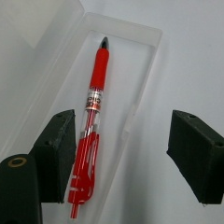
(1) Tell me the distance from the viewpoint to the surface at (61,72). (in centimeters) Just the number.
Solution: 18.2
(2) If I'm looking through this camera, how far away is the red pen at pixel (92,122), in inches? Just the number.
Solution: 6.0
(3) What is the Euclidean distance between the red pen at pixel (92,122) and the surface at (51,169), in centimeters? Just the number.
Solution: 8.3
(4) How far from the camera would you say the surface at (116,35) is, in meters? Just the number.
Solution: 0.197
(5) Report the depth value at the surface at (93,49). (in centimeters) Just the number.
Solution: 19.1
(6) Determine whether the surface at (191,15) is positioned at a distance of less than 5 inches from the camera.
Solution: no
